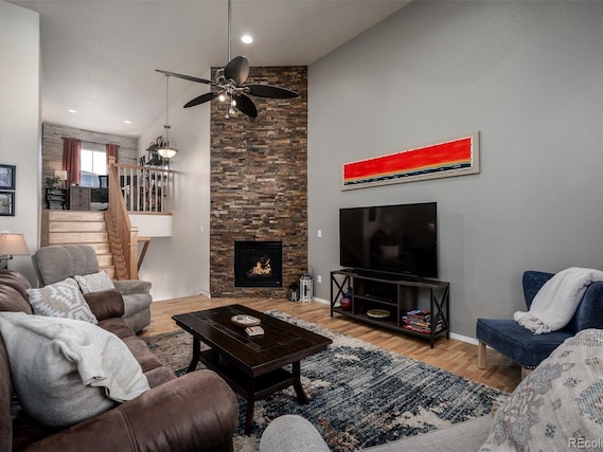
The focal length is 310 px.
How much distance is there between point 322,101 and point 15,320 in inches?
184

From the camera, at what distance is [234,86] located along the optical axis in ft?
9.06

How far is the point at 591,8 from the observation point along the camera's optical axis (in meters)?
2.47

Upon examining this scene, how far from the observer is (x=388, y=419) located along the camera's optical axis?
190 cm

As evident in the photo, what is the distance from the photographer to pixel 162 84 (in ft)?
19.3

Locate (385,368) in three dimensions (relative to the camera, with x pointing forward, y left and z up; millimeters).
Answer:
(2572, -693, -1188)

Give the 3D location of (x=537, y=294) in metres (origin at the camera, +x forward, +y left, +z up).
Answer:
(2.50, -1.90, -0.55)

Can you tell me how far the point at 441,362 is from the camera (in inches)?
108

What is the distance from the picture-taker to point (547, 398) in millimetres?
751

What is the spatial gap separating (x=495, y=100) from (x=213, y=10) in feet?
11.2

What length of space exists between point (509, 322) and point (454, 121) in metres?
2.08

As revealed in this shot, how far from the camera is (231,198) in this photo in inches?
204

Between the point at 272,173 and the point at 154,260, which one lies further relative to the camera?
the point at 154,260

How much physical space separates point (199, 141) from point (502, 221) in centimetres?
486

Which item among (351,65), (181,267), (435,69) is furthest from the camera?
(181,267)

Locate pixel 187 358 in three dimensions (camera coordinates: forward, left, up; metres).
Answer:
(2.72, 1.02, -1.17)

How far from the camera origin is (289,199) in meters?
5.16

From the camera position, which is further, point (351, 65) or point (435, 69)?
point (351, 65)

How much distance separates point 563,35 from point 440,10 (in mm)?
1335

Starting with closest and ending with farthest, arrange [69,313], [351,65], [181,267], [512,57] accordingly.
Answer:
[69,313] → [512,57] → [351,65] → [181,267]

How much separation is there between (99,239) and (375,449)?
6111 millimetres

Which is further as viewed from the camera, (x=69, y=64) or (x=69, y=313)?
(x=69, y=64)

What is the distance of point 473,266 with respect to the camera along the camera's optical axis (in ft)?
10.5
